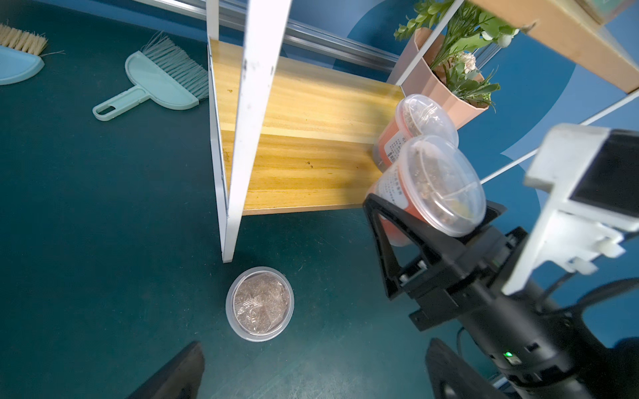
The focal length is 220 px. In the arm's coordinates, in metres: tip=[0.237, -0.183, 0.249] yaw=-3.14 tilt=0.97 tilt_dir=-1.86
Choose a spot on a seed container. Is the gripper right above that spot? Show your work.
Seed container: pixel (438, 186)
Going straight down, the gripper lands at: (251, 333)
Error right in the picture ≈ 0.094 m
Error up in the picture ≈ 0.091 m
Picture right, in the arm's axes = (cos(yaw), sin(yaw)) = (cos(-3.14), sin(-3.14)) = (-1.000, -0.002)
Picture up, in the arm's axes = (-sin(yaw), cos(yaw)) = (0.002, -1.000)
Move = error right · picture right + error up · picture up = 0.094 · (-1.000, -0.002) + 0.091 · (0.002, -1.000) = (-0.094, -0.091) m
Goal = tip + move = (0.237, -0.183) + (-0.094, -0.091) = (0.143, -0.274) m
Distance to move = √((-0.094)² + (-0.091)²) = 0.131 m
Lined up (within 0.02 m)? 0.131 ≥ 0.02, so no
